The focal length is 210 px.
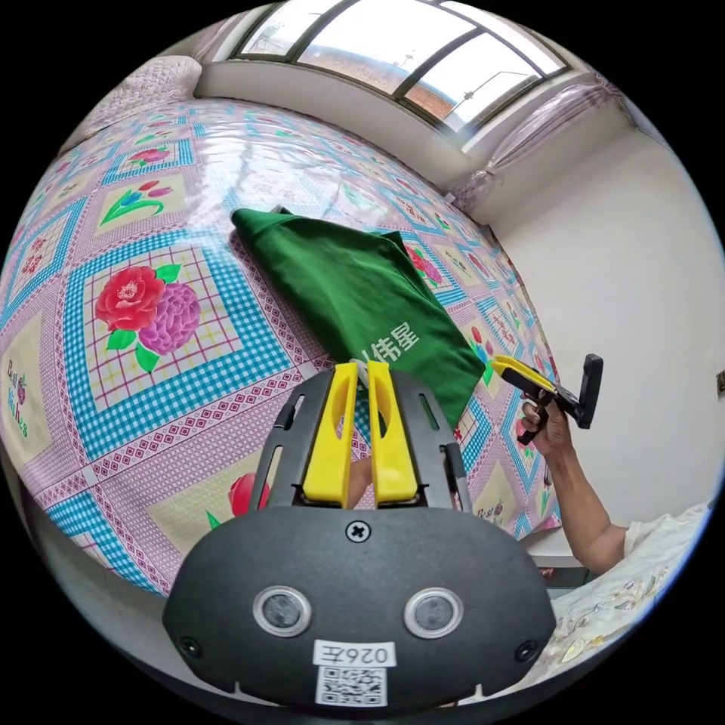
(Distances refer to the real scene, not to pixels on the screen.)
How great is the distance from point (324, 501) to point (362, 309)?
0.992 ft

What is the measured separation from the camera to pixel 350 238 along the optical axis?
13.84 inches

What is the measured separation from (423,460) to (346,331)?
23.3cm

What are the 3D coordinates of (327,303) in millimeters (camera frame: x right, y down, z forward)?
(-54, -88, 277)

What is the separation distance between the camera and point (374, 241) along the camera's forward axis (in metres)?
0.384

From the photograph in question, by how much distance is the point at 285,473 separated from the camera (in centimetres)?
6.6

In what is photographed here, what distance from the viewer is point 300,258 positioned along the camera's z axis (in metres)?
0.278

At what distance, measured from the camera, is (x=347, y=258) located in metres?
0.342

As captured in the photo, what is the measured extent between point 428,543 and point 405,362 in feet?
1.015

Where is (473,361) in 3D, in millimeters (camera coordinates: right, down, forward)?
(241, -17, 446)

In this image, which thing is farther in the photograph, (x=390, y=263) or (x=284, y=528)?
(x=390, y=263)

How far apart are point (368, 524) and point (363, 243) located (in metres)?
0.431

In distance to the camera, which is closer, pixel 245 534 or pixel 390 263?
pixel 245 534

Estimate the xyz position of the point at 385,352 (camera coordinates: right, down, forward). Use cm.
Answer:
(2.9, -2.6, 32.9)

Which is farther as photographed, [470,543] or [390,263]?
[390,263]

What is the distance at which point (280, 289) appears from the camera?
0.895 feet

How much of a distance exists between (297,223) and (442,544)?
39.2 cm

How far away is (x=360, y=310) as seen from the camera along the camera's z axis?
0.326 meters

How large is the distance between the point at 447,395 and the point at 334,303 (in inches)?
10.57

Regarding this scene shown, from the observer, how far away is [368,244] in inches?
14.93

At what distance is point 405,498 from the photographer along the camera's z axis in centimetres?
6.2
